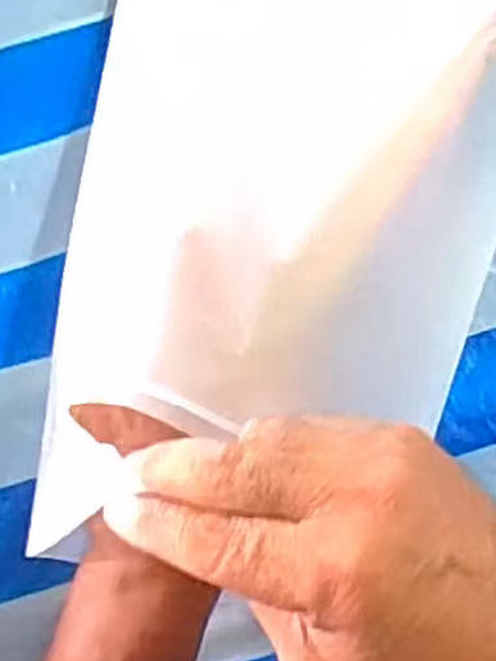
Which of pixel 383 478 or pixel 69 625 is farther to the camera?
pixel 69 625

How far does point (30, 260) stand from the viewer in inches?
20.78

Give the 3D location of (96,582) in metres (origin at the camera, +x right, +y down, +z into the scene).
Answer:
(-0.060, 0.099, 0.364)

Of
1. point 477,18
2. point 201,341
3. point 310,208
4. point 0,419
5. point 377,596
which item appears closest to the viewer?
point 377,596

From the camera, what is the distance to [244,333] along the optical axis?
34.7cm

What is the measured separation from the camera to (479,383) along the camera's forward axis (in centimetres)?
46.8

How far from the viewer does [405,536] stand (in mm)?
259

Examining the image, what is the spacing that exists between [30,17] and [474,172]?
0.908ft

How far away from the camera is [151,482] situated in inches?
11.83

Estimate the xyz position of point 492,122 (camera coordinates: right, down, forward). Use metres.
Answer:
(0.113, -0.096, 0.429)

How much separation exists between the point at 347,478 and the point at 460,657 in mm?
63

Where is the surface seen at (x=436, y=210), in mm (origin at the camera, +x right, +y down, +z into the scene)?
(83, -52, 408)

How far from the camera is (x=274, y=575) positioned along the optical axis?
0.265 metres

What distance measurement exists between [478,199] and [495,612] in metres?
0.209

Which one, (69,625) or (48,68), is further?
(48,68)

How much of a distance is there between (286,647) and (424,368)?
0.147 m

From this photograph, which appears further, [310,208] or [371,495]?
[310,208]

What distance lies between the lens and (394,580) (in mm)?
255

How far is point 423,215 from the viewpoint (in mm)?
405

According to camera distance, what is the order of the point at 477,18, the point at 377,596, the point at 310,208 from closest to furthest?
the point at 377,596
the point at 310,208
the point at 477,18

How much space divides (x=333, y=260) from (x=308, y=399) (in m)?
0.061

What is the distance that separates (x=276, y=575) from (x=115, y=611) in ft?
0.370

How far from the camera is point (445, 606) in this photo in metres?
0.262
